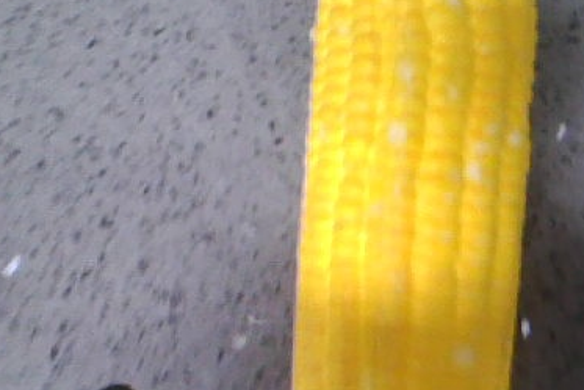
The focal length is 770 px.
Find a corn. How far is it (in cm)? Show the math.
Position in the image: (425, 22)
Opposite edges: (299, 251), (519, 266)
Size in pixels = √((519 − 299)² + (266 − 251)²) = 221 px
Actual size ≈ 4.7 cm
Distance = focal length × actual size ÷ size in pixels = 770 × 4.7 ÷ 221 = 16.4 cm
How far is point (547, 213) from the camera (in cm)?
20.2
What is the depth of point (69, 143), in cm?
19.5
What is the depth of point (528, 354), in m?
0.20
